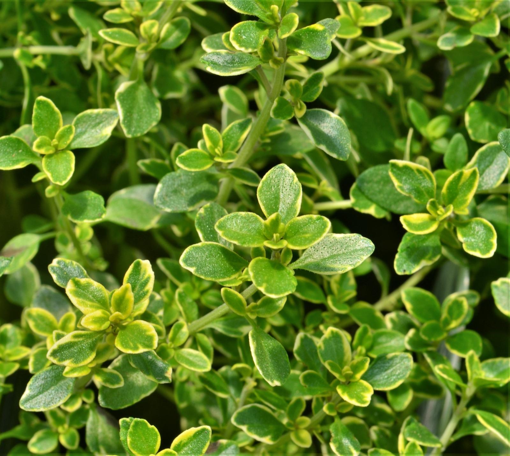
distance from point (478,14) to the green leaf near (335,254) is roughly 5.9 cm
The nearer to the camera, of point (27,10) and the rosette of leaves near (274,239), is the rosette of leaves near (274,239).
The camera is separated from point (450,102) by 15.9 cm.
